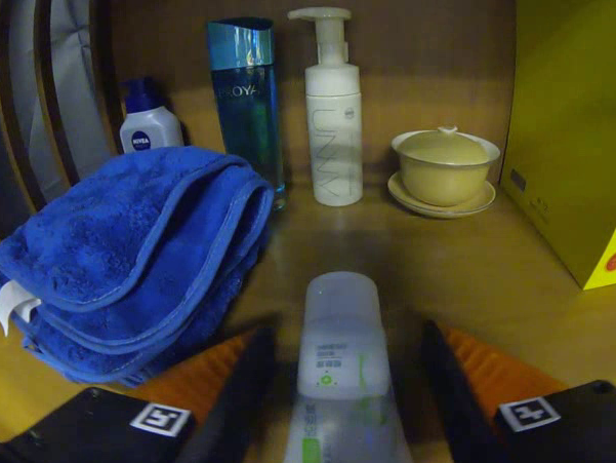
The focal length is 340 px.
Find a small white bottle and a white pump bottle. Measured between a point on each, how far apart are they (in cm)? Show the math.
Small white bottle: at (151, 125), depth ≈ 26.6 cm
White pump bottle: at (333, 113), depth ≈ 24.9 cm
Offset across the image ≈ 17.1 cm
Depth offset = 26.6 - 24.9 = 1.7 cm
Total distance = sqrt(offset across the image^2 + depth offset^2) = sqrt(17.1^2 + 1.7^2) = 17.2 cm
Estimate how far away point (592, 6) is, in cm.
12.4
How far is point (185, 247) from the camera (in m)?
0.15
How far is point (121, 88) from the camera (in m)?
0.28
